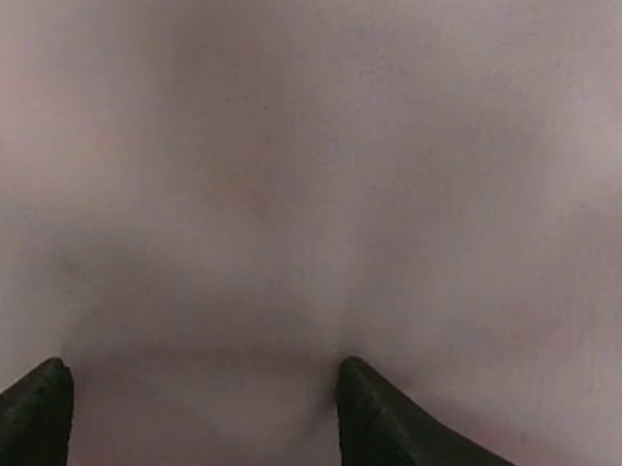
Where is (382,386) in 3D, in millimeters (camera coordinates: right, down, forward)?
(11, 24, 129)

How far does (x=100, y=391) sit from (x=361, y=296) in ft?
0.167

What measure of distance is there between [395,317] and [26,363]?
0.067 m

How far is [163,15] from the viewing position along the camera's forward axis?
13.9 cm

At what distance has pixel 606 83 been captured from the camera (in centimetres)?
13.6

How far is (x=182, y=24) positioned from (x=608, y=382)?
0.091m

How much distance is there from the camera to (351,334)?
143mm

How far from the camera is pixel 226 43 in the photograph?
13.9cm

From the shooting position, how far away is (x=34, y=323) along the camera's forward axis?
0.474 feet

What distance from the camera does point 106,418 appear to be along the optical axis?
0.490ft

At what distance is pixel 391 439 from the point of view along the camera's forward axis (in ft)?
0.348

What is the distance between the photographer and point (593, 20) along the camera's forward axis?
135 mm

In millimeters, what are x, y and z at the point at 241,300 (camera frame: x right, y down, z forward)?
(-12, 12, 143)

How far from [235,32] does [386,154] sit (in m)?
0.032

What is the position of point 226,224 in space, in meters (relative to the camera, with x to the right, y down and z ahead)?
(-0.015, -0.001, 0.142)

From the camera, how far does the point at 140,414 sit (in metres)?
0.149

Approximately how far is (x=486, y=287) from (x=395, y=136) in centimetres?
2.9
